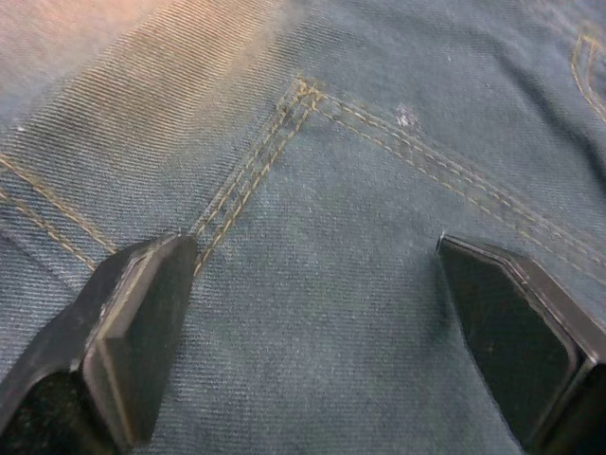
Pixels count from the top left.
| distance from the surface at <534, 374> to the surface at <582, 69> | 14.3 cm |
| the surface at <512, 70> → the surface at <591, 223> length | 6.4 cm |
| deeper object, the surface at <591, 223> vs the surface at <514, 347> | the surface at <591, 223> |
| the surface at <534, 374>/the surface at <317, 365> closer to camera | the surface at <534, 374> |
